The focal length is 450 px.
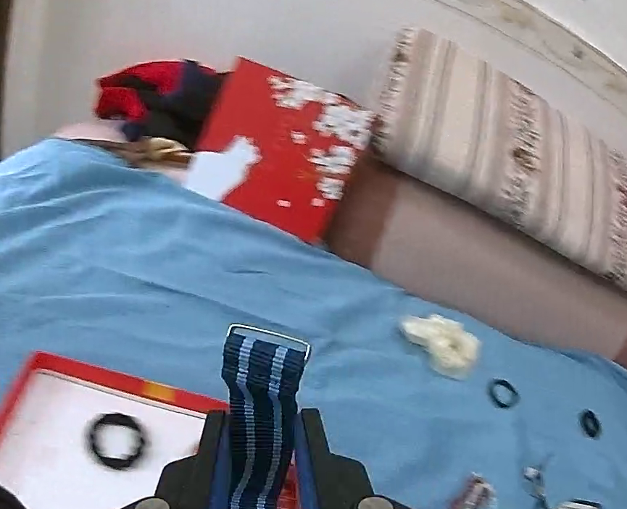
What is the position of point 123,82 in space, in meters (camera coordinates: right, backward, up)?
(-0.390, -0.839, 0.379)

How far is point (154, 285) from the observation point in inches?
20.34

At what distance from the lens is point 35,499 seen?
253 mm

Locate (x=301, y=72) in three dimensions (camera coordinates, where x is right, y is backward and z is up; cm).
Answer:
(-1.7, -90.8, 39.4)

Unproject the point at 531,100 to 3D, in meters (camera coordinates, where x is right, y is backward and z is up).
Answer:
(0.429, -0.763, 0.309)

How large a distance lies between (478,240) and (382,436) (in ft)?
1.403

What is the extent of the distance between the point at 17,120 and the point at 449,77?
102.9cm

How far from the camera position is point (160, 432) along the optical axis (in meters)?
0.356

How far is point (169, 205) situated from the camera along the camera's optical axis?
0.644 m

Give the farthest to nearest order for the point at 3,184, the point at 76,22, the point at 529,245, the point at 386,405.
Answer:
the point at 76,22, the point at 529,245, the point at 3,184, the point at 386,405

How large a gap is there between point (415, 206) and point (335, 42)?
0.406 meters

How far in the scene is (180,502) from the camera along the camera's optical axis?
74 millimetres

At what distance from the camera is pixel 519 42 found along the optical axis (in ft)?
2.701

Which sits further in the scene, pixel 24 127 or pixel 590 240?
pixel 24 127

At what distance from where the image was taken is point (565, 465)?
0.522m

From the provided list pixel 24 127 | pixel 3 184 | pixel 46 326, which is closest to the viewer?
pixel 46 326

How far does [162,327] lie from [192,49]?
706 millimetres

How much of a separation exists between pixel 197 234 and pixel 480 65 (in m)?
0.596

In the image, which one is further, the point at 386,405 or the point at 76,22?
the point at 76,22

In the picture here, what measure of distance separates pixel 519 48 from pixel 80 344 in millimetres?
982

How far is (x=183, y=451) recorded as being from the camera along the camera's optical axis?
348 millimetres

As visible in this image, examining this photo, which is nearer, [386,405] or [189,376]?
[189,376]

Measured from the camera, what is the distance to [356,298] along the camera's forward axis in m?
0.655
